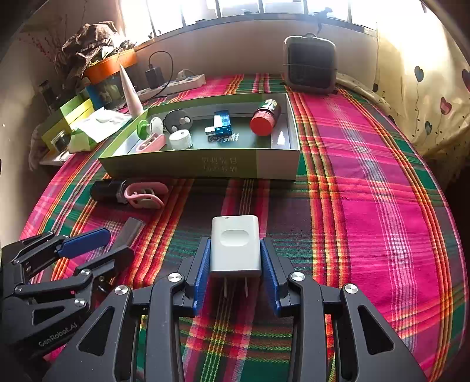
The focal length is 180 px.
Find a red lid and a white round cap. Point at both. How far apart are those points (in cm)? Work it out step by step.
Red lid: pixel (264, 119), depth ~ 19.4 cm
White round cap: pixel (181, 140), depth ~ 20.6 cm
Offset across the image ~ 10.2 cm
Depth offset = 20.6 - 19.4 = 1.2 cm
Distance = sqrt(offset across the image**2 + depth offset**2) = sqrt(10.2**2 + 1.2**2) = 10.3 cm
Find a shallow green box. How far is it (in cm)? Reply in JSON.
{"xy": [203, 167], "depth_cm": 17.3}
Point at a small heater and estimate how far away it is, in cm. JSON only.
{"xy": [310, 65], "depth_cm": 27.6}
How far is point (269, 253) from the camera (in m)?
0.099
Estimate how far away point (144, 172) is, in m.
0.192
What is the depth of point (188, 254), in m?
0.132
